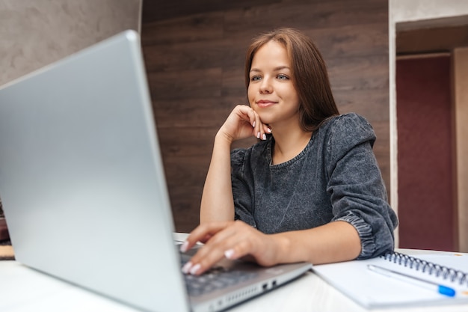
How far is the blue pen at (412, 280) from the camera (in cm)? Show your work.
Edges: (367, 265), (455, 294)
True span across the line of sight ≈ 13.1 cm
Span in pixels = √((455 − 367)² + (294 − 265)²) = 93 px
Focal length ≈ 370 px
Distance from the camera = focal length × true span / span in pixels = 370 × 13.1 / 93 = 52.1 cm
